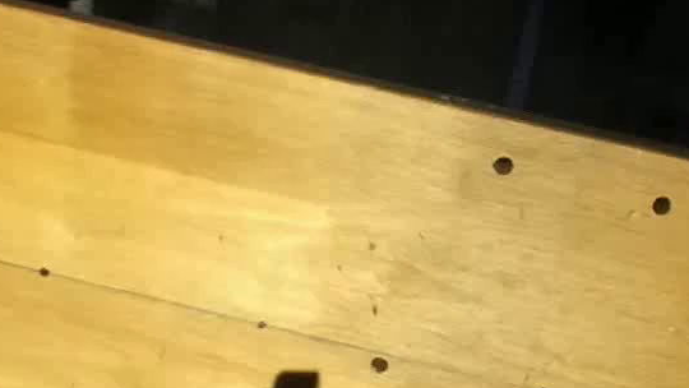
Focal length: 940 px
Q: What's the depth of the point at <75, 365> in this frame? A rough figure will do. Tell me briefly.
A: Close to 55 cm.
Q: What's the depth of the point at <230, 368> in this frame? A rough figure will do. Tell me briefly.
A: Close to 53 cm.
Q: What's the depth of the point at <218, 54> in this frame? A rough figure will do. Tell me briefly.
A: Close to 48 cm.
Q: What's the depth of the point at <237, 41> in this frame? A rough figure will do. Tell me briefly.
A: Close to 143 cm.
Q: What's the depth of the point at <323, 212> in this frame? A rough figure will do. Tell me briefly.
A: Close to 49 cm.
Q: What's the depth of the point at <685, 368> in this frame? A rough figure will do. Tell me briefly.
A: Close to 48 cm.
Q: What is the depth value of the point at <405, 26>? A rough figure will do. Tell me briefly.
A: 137 cm, roughly.
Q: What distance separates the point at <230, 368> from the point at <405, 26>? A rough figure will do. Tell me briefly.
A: Just about 91 cm.
